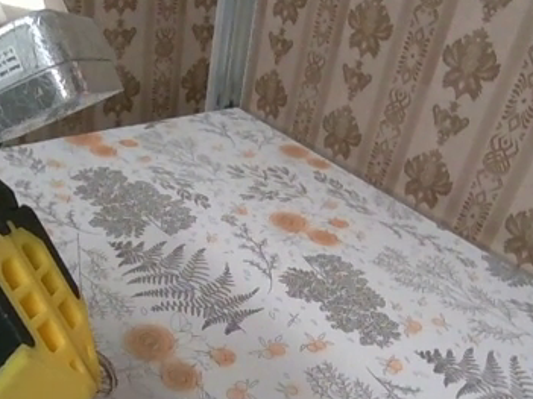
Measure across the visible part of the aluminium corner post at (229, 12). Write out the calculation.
Actual span ~ 5.5 cm
Endpoints: (216, 11), (254, 16)
Span in pixels = sqrt((254 - 216)**2 + (16 - 11)**2) = 38 px
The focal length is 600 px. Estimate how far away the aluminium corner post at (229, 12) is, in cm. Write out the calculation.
Depth = focal length * actual span / span in pixels = 600 * 5.5 / 38 = 86.8 cm
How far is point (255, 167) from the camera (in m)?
0.720
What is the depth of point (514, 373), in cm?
48.0
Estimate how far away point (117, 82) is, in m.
0.180
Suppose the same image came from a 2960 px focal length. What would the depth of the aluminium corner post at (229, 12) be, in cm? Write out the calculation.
Depth = focal length * actual span / span in pixels = 2960 * 5.5 / 38 = 428.4 cm
